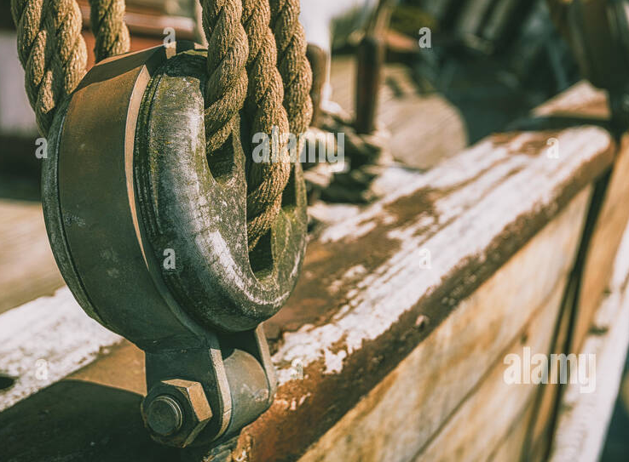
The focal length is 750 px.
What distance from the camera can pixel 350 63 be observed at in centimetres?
599

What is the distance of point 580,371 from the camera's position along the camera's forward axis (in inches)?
149

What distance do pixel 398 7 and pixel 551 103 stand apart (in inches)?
180

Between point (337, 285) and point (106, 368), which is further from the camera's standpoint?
point (337, 285)

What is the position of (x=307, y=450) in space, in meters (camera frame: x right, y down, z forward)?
(-0.01, 0.32, 1.10)

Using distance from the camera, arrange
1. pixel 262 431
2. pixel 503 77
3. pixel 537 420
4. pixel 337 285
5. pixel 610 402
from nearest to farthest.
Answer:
pixel 262 431 < pixel 337 285 < pixel 537 420 < pixel 610 402 < pixel 503 77

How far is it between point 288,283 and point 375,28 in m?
2.86

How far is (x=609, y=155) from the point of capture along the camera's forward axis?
265 centimetres

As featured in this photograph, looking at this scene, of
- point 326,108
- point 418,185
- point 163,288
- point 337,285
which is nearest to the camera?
point 163,288

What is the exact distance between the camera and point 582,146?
95.7 inches

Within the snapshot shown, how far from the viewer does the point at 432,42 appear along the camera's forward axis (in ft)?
21.6

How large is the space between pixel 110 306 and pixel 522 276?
1503mm

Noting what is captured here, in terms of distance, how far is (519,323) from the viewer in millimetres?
2204

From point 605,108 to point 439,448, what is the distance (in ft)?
5.46

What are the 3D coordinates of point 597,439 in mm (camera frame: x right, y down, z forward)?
(1321, 973, 3618)

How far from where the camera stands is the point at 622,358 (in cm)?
432

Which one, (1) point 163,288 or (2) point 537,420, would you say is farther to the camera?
(2) point 537,420

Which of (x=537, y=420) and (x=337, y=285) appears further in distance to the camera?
(x=537, y=420)

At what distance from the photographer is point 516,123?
107 inches

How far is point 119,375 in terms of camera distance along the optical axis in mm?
1105

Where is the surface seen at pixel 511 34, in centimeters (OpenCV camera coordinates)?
(194, -194, 737)

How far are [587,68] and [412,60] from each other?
369 centimetres

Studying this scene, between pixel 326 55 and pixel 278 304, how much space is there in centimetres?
145
